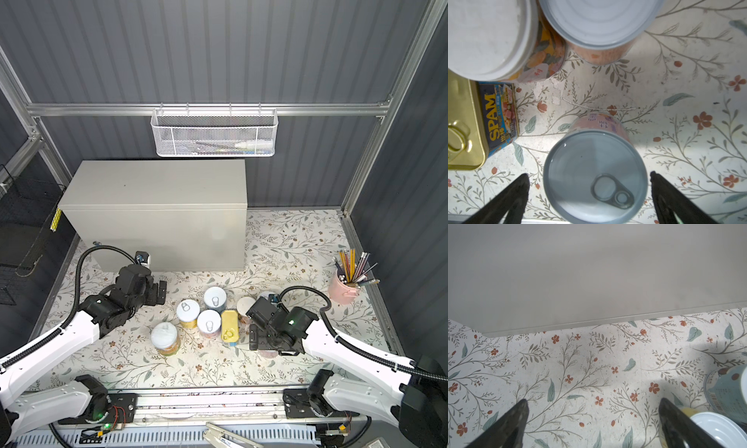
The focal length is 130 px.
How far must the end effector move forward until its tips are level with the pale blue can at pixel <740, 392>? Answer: Roughly 4.3 cm.
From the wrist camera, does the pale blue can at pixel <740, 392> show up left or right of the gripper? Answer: Right.
